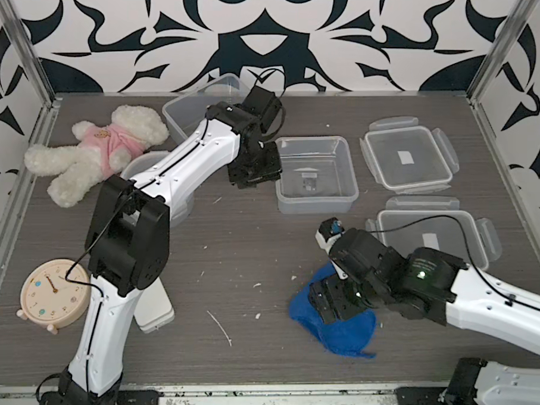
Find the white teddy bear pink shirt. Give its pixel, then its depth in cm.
(100, 152), 99.4 cm
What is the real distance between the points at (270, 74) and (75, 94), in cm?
54.3
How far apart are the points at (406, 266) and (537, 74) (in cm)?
71.7
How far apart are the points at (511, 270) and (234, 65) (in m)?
0.788
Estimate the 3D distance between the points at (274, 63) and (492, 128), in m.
0.613
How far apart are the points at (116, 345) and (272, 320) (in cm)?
33.1
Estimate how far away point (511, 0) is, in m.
1.055
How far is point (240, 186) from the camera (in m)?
0.869
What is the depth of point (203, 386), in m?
0.787
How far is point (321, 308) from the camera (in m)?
0.707
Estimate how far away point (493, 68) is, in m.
1.176
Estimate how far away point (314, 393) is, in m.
0.782
